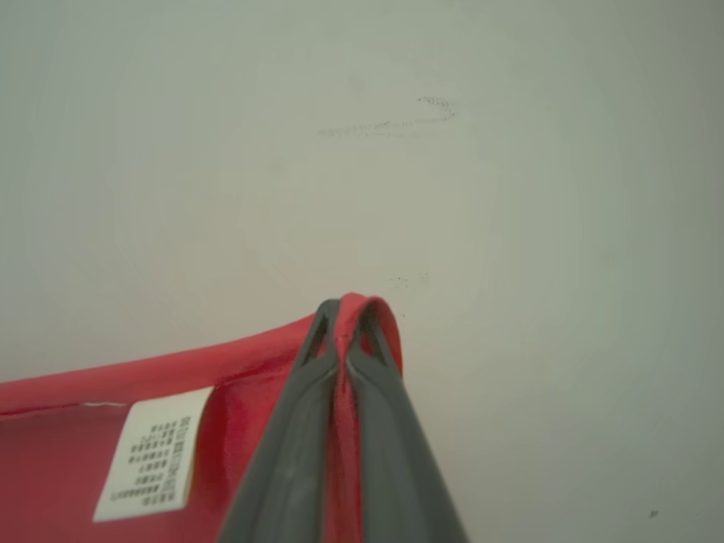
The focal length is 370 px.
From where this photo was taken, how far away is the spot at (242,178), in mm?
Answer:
302 mm.
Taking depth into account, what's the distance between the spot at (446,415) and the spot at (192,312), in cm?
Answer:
22.3 cm.
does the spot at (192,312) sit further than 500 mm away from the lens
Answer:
No.
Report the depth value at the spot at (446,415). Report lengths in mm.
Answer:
284 mm.
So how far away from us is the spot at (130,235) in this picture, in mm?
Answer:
306 mm.
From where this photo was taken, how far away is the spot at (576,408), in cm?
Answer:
27.7 cm.
